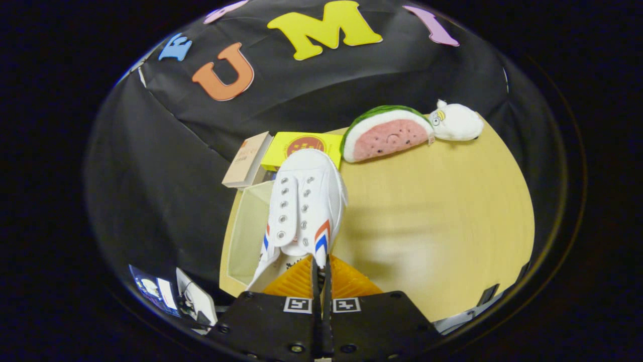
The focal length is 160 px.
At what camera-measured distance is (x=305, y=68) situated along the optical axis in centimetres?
42.6

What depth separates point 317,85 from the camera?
490mm

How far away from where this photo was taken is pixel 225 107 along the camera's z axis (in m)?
0.541

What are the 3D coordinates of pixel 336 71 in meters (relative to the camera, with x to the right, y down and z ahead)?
(0.038, -0.458, 0.436)

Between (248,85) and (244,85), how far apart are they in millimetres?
19

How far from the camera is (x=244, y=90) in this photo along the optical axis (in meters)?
0.485

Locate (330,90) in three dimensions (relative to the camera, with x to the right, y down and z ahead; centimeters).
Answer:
(1.7, -40.0, 51.2)

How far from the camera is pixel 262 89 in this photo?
0.493m

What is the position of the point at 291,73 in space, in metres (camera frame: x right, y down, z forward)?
(-0.128, -0.459, 0.443)

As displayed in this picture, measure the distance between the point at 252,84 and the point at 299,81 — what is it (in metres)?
0.188

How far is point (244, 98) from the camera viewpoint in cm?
51.7

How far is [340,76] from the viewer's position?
45.6 centimetres

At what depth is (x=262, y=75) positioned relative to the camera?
0.437 m

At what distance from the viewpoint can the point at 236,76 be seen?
415 millimetres

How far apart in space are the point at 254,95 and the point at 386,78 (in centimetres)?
52.1
